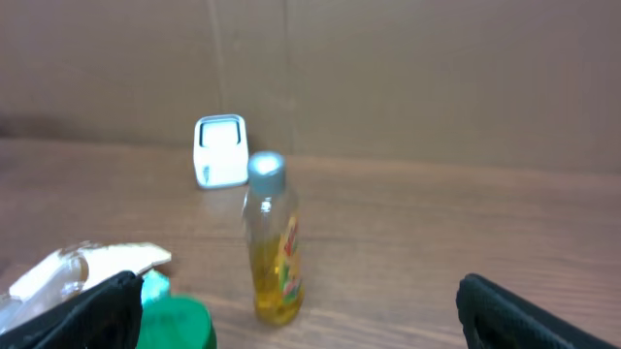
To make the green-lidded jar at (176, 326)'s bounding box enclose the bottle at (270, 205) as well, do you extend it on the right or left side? right
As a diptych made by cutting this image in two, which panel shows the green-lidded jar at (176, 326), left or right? left
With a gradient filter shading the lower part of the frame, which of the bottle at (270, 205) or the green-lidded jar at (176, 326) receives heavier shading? the green-lidded jar
